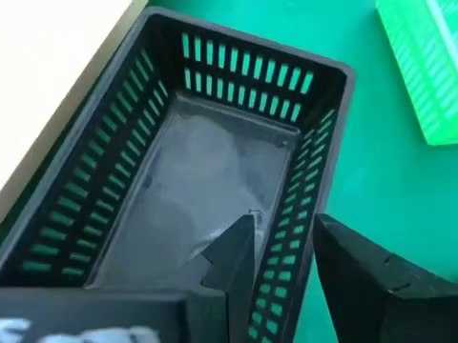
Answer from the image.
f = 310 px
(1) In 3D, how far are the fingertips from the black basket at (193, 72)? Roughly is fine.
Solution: 11 centimetres.
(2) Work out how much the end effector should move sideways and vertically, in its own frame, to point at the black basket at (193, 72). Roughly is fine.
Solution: 4 centimetres to the left; 5 centimetres up.
